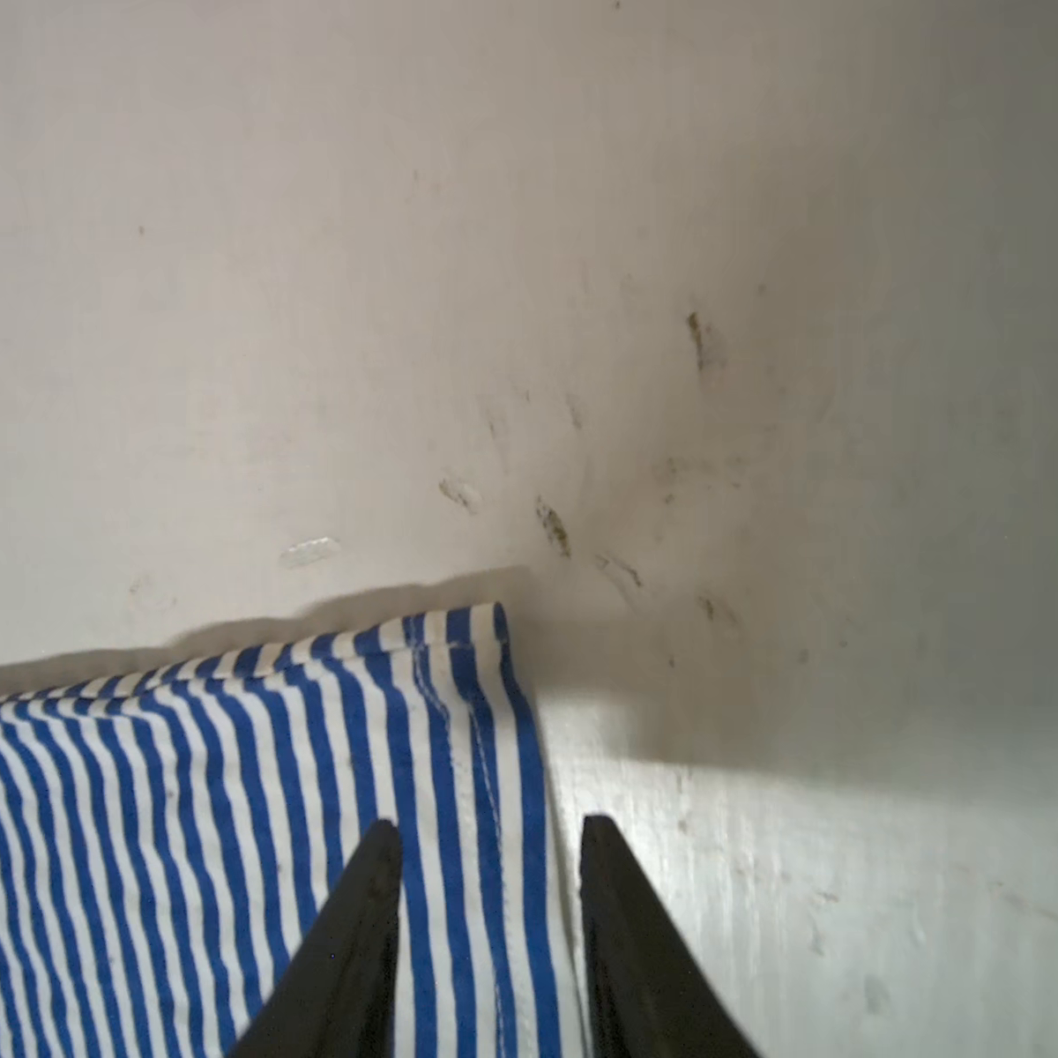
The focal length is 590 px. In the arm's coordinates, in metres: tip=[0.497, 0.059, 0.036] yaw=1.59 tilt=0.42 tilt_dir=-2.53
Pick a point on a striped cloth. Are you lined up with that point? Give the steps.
Striped cloth: at (48, 872)
Going straight down, the gripper lands at: (502, 781)
Offset right in the image ≈ -0.120 m
Offset up in the image ≈ -0.042 m
Image right, in the arm's axes = (cos(yaw), sin(yaw)) = (cos(1.59), sin(1.59)) = (-0.019, 1.000)
Image up, in the arm's axes = (-sin(yaw), cos(yaw)) = (-1.000, -0.019)
Move = offset right · image right + offset up · image up = -0.120 · (-0.019, 1.000) + (-0.042) · (-1.000, -0.019) = (0.044, -0.119) m
Goal = tip + move = (0.497, 0.059) + (0.044, -0.119) = (0.541, -0.060) m
Distance to move = √(0.044² + (-0.119)²) = 0.127 m
Lined up (within 0.02 m)? 0.127 ≥ 0.02, so no
